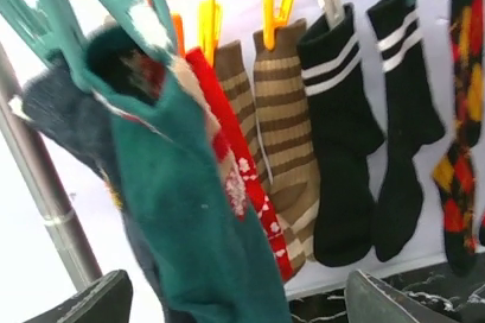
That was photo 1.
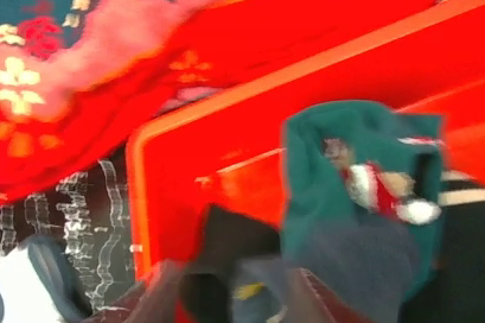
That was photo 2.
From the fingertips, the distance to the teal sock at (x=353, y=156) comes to 16.9 cm.
